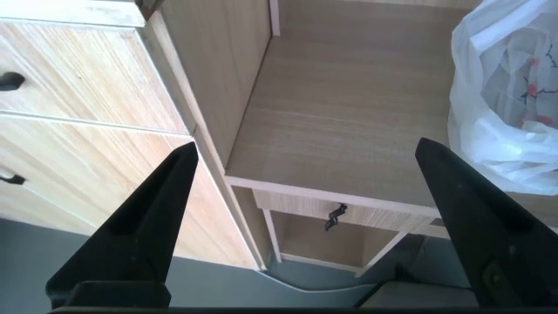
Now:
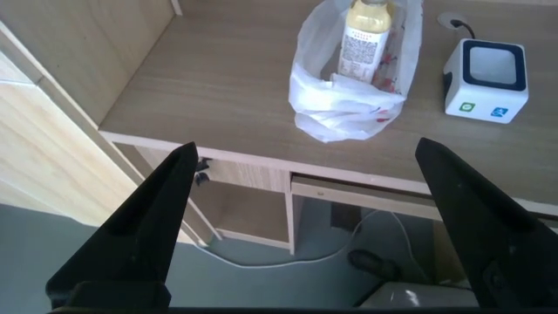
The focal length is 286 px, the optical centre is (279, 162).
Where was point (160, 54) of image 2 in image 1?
[269, 82]
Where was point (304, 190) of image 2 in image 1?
[434, 232]
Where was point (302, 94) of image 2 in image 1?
[491, 144]
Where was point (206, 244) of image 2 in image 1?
[265, 268]
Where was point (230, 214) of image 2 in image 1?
[292, 236]
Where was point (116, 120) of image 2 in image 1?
[240, 162]
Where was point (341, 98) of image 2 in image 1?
[539, 148]
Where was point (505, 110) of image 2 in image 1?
out of view
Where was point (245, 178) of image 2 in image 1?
[370, 220]
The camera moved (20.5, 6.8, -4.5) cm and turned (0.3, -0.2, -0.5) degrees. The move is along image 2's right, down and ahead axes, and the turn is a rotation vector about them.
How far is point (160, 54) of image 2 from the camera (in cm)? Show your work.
Same point in image 1: (269, 82)
Lens distortion: small
Corrected for the turn = (269, 82) rotated by (-0.3, 0.2, 0.5) degrees = (271, 84)
Parallax in x = 271 - 160 = 111 px
Pixels from centre = 271 - 279 = -8 px
Depth = (focal length · move right - pixels from centre · move ahead) / parallax = (286 · 20.5 - (-8) · (-4.5)) / 111 = (5863 - 36) / 111 = 5827 / 111 = 52.5 cm
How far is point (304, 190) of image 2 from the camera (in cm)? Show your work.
Same point in image 1: (434, 232)
Lens distortion: small
Corrected for the turn = (434, 232) rotated by (-0.3, 0.2, 0.5) degrees = (435, 235)
Parallax in x = 435 - 304 = 131 px
Pixels from centre = 435 - 279 = 156 px
Depth = (focal length · move right - pixels from centre · move ahead) / parallax = (286 · 20.5 - 156 · (-4.5)) / 131 = (5863 - (-702)) / 131 = 6565 / 131 = 50.1 cm
